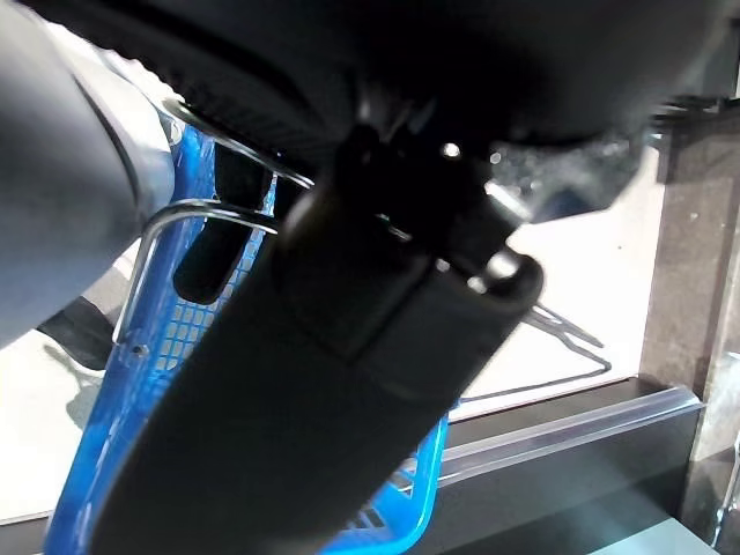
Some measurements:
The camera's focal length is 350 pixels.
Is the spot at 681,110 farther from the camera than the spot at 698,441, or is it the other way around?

spot at 698,441

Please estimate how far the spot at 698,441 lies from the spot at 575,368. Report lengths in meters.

0.285

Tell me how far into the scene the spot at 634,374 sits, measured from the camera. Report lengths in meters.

0.807

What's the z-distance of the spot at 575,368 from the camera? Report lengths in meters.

0.744

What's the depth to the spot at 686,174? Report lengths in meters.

0.655

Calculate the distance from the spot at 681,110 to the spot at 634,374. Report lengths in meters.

0.561

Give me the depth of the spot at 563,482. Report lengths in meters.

0.620

